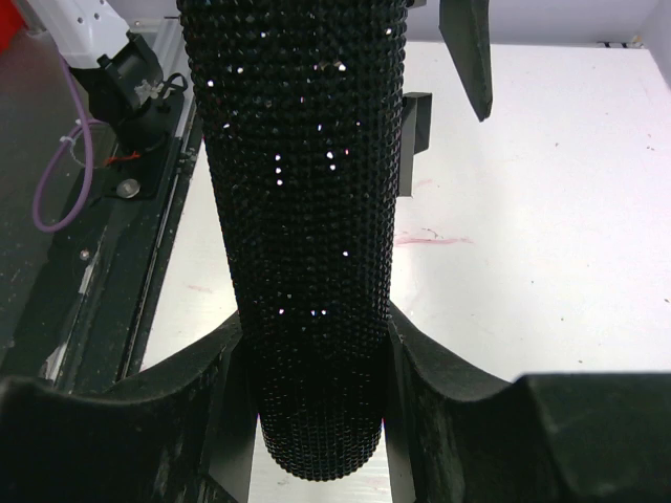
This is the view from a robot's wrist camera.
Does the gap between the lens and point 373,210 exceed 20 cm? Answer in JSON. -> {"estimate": false}
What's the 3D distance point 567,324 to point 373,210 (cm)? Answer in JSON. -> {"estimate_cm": 45.1}
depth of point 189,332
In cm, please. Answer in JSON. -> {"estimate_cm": 44.6}
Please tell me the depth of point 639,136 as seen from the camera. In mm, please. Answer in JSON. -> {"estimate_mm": 585}
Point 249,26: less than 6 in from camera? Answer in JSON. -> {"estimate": true}
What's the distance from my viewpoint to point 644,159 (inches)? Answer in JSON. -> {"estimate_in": 22.2}
